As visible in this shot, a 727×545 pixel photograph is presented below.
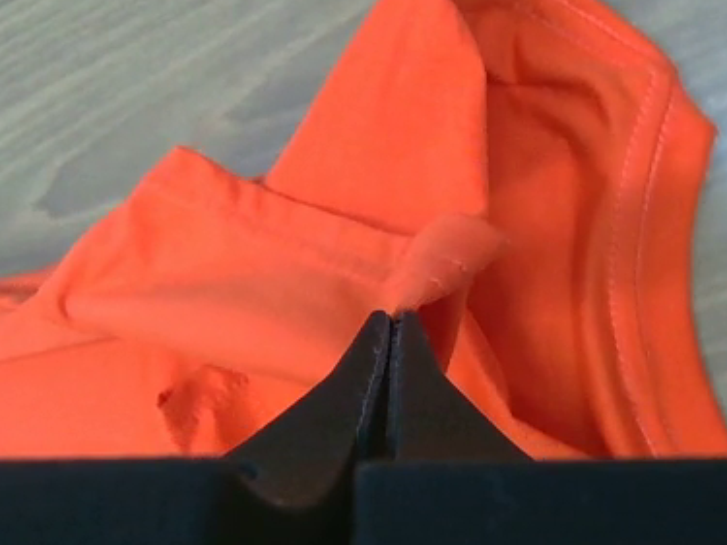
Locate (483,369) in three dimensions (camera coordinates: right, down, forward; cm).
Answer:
(3.9, 3.1, 24.6)

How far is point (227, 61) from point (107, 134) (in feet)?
0.223

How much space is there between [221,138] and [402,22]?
0.340 ft

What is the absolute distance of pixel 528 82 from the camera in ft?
0.822

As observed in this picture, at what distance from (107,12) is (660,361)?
0.267 meters

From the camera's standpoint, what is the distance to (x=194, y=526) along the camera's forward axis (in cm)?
3.7

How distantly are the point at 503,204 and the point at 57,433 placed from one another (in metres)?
0.216

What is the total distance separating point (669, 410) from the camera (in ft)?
0.787

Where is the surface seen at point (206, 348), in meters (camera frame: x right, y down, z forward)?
(-0.056, 0.027, 0.279)

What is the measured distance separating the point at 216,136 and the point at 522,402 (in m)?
0.162

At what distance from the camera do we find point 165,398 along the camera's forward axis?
0.317m

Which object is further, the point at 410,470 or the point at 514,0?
the point at 514,0

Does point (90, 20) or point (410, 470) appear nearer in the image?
point (410, 470)

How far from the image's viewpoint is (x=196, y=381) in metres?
0.309

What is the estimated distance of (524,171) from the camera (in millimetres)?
253

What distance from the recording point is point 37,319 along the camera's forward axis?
0.326 metres

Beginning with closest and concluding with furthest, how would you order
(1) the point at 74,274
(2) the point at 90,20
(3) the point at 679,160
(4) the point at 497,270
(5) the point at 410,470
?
(5) the point at 410,470 → (3) the point at 679,160 → (4) the point at 497,270 → (1) the point at 74,274 → (2) the point at 90,20

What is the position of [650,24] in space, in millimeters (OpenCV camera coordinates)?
(95, -82, 241)

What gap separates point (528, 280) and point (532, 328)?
1.6cm

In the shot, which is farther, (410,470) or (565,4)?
(565,4)

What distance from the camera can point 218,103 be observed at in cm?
31.3

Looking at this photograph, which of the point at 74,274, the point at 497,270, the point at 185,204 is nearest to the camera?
the point at 497,270

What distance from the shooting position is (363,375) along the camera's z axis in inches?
4.40
